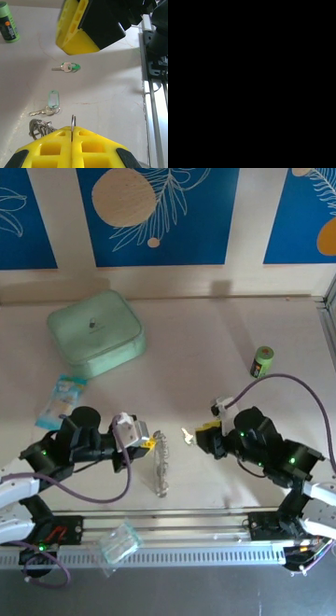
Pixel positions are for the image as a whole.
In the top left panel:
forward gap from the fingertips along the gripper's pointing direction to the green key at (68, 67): 27.0 centimeters.
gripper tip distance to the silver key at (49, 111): 19.8 centimeters.
